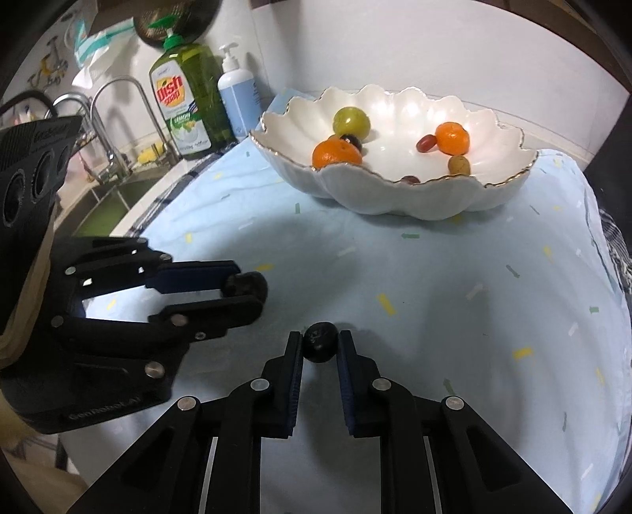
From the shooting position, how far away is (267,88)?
332 millimetres

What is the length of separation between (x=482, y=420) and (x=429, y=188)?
11.3cm

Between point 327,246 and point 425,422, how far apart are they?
0.457 ft

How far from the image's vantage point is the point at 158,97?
0.849 ft

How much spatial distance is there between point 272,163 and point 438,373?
0.579ft

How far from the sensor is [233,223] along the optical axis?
21.5 centimetres

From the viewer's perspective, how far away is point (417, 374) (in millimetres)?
116

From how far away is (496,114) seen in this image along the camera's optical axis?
23.8cm

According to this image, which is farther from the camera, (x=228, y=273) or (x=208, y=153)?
(x=208, y=153)

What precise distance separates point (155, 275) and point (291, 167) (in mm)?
108

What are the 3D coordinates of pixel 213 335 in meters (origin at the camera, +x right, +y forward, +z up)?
(-0.051, 0.107, -0.031)

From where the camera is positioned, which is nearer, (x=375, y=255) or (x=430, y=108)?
(x=375, y=255)

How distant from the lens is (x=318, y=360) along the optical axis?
11.5 centimetres

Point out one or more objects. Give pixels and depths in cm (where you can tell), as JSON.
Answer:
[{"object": "white scalloped bowl", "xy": [395, 198], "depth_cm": 13.7}, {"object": "blue pump bottle", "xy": [237, 99], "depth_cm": 29.4}, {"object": "green dish soap bottle", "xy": [186, 103], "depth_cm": 27.3}, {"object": "faucet", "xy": [96, 125]}]

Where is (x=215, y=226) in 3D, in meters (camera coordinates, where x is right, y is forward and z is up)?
(-0.100, 0.216, 0.043)

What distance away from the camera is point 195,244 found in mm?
205

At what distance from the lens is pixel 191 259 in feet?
0.638

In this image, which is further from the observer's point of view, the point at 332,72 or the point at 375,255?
the point at 332,72
